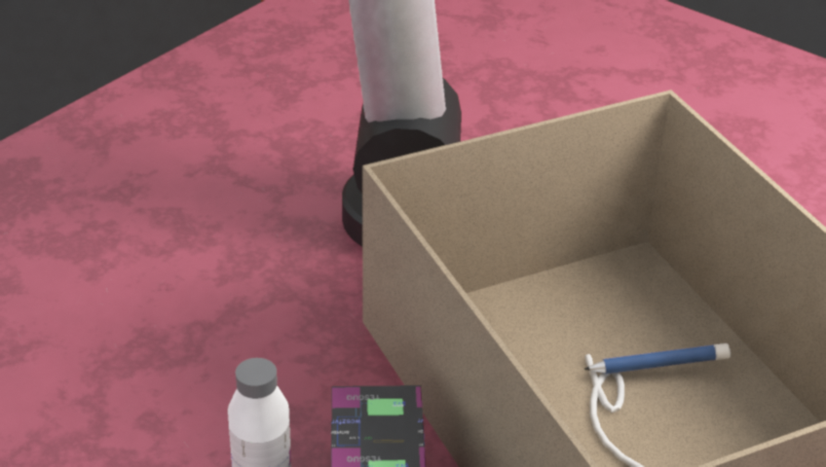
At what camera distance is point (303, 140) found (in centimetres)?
153.4

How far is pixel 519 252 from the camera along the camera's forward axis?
133.6 centimetres

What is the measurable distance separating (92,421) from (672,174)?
557 mm

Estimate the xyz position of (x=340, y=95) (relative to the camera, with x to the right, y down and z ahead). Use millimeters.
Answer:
(-80, -151, 1605)

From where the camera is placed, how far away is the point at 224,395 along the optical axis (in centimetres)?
122.8

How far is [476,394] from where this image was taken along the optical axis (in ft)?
3.588

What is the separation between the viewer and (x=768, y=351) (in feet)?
4.131

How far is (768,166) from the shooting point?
1.514m

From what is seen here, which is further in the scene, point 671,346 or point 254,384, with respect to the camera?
point 671,346

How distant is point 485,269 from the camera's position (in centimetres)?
132.9

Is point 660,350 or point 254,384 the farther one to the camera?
point 660,350

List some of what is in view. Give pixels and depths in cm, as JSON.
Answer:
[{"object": "bottle", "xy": [258, 417], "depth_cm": 107.2}]

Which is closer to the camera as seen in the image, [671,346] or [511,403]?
[511,403]

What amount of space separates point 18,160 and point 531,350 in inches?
22.82

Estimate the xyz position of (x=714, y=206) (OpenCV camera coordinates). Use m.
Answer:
(0.264, -0.023, 1.281)

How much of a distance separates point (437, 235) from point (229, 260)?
0.216 m

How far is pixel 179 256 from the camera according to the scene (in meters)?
1.375

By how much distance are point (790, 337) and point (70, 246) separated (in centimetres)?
66.3
